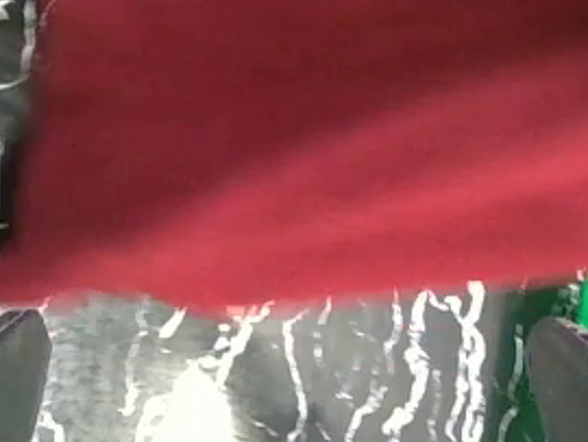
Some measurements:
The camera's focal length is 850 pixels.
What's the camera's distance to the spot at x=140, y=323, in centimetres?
45.2 centimetres

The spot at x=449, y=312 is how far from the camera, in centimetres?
57.6 centimetres

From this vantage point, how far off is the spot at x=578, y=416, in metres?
0.128 metres

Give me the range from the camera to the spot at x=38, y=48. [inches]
16.4 inches

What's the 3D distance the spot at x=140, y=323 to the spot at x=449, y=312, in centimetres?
22.5 centimetres

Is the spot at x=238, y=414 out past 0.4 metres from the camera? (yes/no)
Yes

